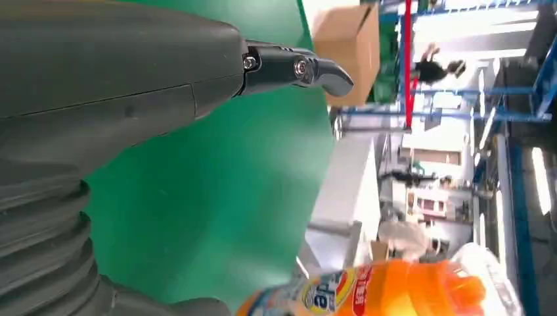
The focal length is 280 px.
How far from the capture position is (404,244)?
13.174 feet

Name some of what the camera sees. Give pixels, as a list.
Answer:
- bottle (380, 292)
